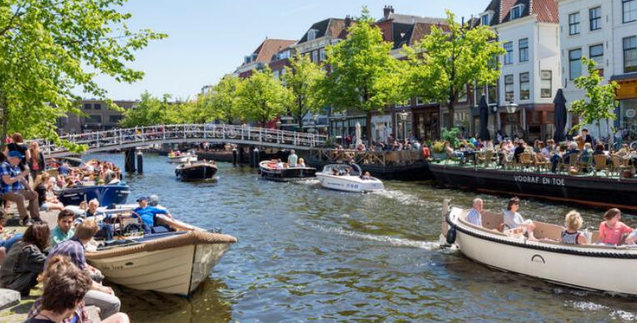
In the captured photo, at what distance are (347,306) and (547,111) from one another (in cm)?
3496

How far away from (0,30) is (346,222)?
11305mm

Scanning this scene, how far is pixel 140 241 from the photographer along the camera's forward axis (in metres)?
11.5

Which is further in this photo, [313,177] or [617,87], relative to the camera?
[313,177]

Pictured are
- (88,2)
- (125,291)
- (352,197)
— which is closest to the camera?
(125,291)

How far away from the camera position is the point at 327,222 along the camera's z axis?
2158 cm

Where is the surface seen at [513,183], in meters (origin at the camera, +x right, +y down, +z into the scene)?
(8.60, 0.98, 26.81)

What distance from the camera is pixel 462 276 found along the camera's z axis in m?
12.8

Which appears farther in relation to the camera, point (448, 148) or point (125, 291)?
point (448, 148)

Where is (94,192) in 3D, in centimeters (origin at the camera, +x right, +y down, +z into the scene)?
(-704, 96, 2117)

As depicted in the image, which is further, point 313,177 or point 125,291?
point 313,177

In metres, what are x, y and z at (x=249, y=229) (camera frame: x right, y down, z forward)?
(-2.14, 2.17, 20.52)

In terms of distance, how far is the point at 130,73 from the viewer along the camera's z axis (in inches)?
698

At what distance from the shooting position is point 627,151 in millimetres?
22086

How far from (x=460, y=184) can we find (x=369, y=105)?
17479 millimetres

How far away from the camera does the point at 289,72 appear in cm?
6320

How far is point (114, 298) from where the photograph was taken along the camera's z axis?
23.0ft

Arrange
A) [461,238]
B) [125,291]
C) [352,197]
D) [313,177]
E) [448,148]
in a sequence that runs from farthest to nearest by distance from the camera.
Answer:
1. [313,177]
2. [448,148]
3. [352,197]
4. [461,238]
5. [125,291]

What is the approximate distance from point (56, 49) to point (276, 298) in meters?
8.31

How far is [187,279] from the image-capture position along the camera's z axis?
37.3ft

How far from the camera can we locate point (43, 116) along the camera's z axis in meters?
22.3

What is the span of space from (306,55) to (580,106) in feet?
131

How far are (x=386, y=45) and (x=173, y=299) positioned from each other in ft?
127
